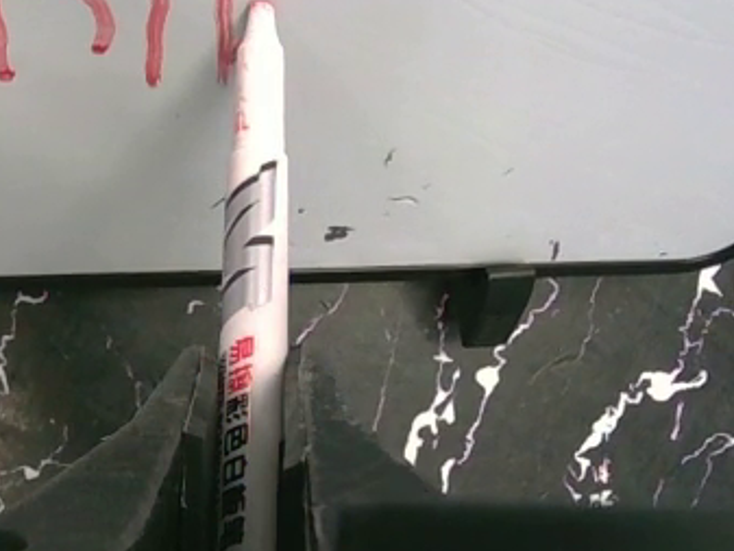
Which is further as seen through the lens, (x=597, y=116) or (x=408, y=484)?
(x=597, y=116)

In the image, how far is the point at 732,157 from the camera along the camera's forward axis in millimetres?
220

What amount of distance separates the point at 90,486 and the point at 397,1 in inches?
4.30

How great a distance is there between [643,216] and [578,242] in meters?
0.017

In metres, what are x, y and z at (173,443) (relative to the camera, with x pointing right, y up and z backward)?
(-0.021, -0.018, -0.100)

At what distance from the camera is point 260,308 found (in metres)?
0.140

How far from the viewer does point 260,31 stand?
160 millimetres

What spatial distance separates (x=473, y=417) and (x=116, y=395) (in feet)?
0.334

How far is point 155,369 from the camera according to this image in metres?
0.253

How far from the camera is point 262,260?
14.3 centimetres

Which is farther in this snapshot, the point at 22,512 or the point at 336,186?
the point at 336,186

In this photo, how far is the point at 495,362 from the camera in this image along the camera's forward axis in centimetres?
27.8

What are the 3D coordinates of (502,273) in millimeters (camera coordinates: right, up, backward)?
(33, 1, -238)

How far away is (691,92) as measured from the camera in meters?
0.200

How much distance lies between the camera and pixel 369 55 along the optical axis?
177mm

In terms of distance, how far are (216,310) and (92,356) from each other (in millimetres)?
35

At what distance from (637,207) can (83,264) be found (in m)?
0.132

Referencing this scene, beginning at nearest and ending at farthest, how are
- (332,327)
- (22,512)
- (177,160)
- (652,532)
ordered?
1. (652,532)
2. (22,512)
3. (177,160)
4. (332,327)

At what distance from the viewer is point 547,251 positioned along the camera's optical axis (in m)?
0.242

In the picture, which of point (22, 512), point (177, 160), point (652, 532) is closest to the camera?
point (652, 532)

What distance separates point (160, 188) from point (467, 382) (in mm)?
117

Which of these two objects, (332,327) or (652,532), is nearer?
(652,532)

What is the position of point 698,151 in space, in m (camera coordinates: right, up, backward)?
(0.074, 0.028, -0.216)
